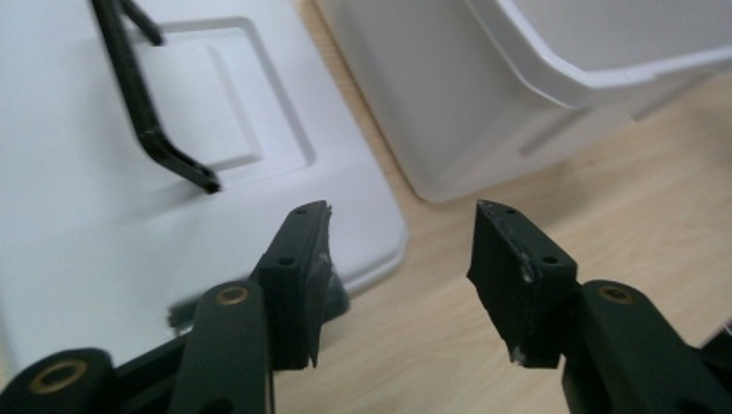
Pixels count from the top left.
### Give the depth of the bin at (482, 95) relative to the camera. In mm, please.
About 162 mm

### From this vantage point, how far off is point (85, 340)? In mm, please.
About 139 mm

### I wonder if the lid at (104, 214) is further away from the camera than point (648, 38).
No

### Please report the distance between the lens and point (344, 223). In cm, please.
About 19.0 cm

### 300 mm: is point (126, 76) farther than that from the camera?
No

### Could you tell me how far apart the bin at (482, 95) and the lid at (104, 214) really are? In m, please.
About 0.170 m

